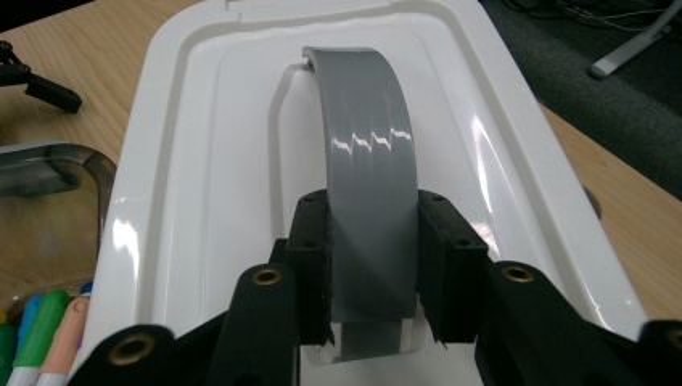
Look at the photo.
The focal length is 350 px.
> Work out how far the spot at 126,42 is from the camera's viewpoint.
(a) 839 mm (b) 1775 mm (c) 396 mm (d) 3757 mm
c
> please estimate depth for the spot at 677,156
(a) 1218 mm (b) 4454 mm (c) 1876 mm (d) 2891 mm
a
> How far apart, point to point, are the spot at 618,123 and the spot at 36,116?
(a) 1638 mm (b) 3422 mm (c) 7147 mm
a
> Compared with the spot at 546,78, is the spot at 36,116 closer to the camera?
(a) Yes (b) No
a
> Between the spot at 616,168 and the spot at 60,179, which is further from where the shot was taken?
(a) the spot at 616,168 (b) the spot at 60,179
a
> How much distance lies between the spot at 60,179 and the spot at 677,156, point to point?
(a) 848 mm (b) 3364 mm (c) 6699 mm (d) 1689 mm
d
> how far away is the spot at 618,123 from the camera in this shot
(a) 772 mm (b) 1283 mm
b
